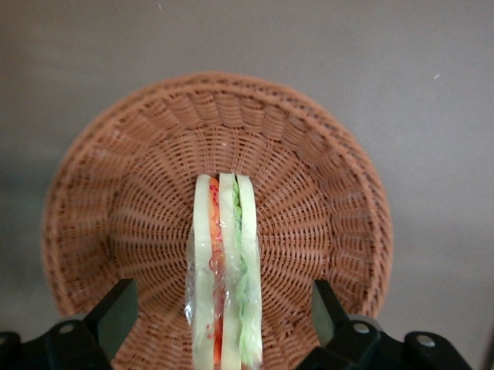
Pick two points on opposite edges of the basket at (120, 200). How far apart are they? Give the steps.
Real span ≈ 28.3 cm
Opposite edges: (44, 221), (390, 221)
Apparent span = 390 - 44 = 346 px
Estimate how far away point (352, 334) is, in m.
0.101
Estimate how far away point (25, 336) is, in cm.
31.5
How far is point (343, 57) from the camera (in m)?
0.278
